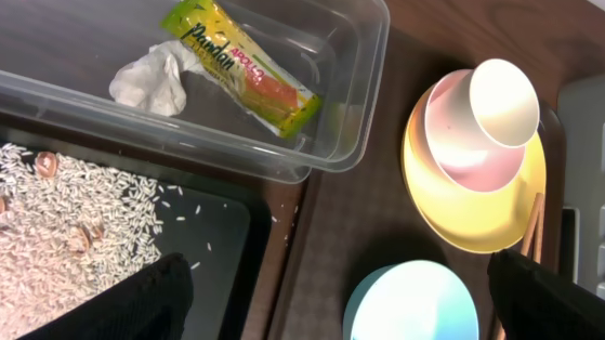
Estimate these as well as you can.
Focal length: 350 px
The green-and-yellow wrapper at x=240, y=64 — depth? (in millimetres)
283mm
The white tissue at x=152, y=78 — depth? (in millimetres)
251mm
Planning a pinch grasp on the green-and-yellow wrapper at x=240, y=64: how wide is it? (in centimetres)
4cm
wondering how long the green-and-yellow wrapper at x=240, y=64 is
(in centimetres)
13cm
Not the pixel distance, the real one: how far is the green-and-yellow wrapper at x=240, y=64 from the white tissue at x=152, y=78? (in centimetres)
7cm
